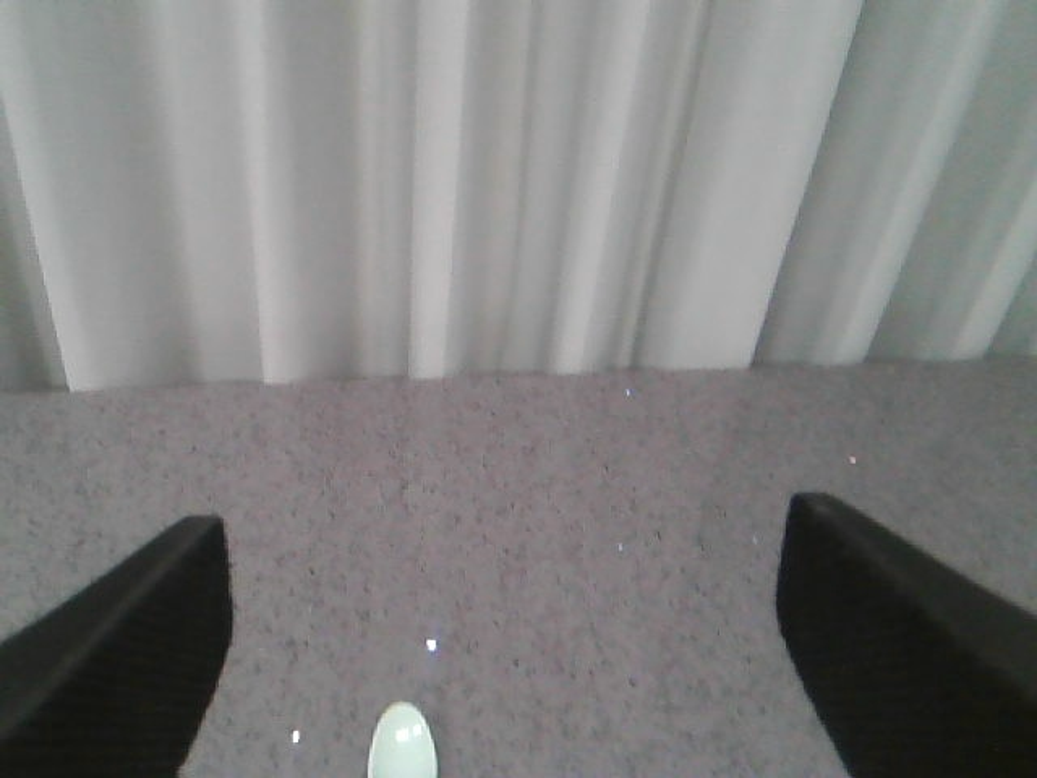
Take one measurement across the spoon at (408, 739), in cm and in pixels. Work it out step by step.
Actual span ≈ 2.9 cm
Endpoints: (373, 739), (431, 739)
Span in pixels = 431 − 373 = 58 px
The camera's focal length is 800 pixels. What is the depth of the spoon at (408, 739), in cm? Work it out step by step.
Distance = focal length × actual span ÷ span in pixels = 800 × 2.9 ÷ 58 = 40.0 cm
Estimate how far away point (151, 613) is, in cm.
8.5
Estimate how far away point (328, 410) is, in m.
0.637
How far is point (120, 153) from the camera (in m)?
0.582
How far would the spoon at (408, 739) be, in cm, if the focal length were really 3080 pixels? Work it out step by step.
Distance = focal length × actual span ÷ span in pixels = 3080 × 2.9 ÷ 58 = 154.0 cm
